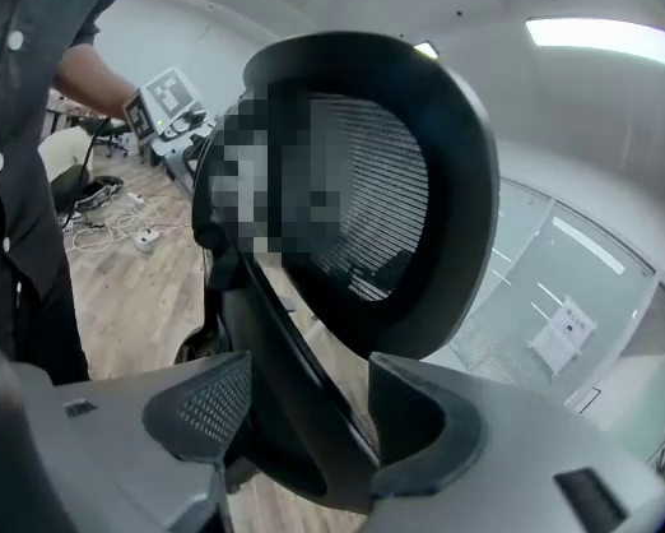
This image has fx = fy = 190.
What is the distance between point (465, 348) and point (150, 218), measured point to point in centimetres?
285 cm
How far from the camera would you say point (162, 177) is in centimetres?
173 cm
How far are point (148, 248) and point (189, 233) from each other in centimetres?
46 cm
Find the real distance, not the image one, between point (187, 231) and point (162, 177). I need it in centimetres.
117 cm
